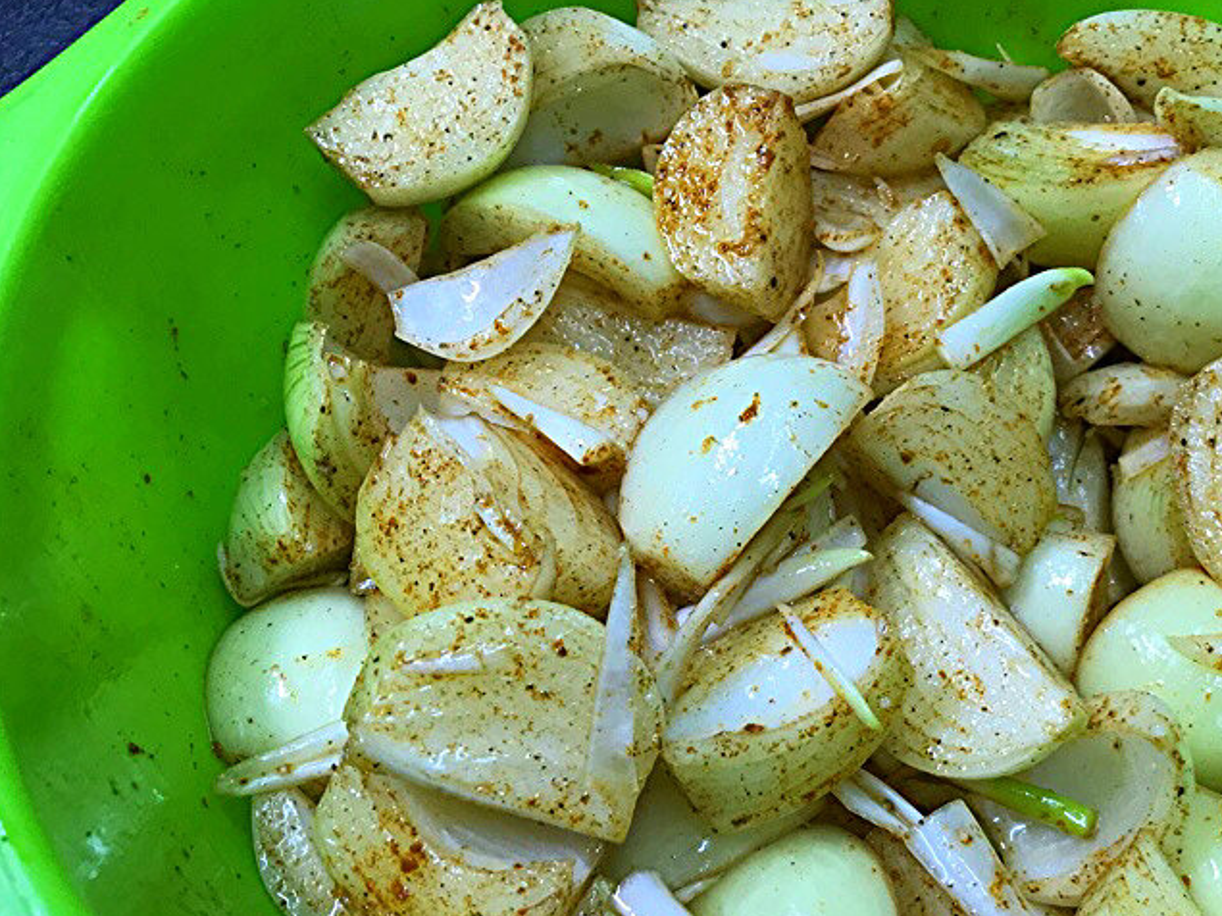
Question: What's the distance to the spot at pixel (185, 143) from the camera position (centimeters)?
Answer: 42.7

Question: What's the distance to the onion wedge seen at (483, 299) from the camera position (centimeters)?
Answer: 44.3

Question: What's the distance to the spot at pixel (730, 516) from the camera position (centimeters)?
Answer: 40.7

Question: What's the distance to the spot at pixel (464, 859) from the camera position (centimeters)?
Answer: 39.1

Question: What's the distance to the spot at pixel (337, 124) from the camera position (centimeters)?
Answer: 44.0

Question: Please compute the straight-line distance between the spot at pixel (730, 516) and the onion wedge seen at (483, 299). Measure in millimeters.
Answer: 75

